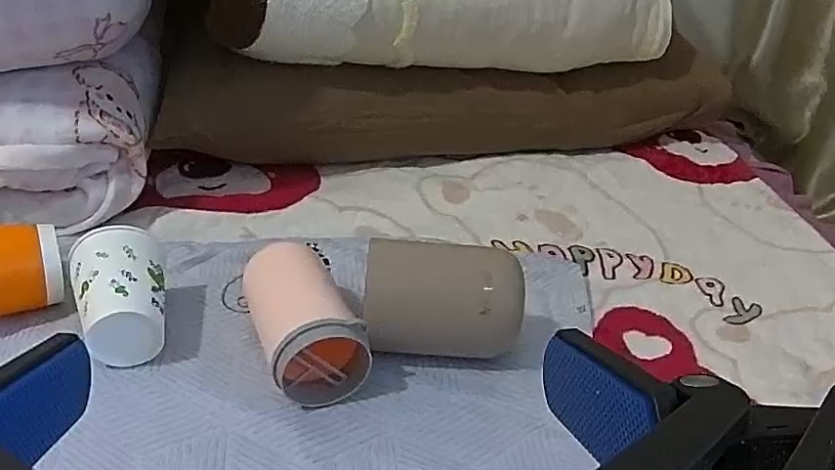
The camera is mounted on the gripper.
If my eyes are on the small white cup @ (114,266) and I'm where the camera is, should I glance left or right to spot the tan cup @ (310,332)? right
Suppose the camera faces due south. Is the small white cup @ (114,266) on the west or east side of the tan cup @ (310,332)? east
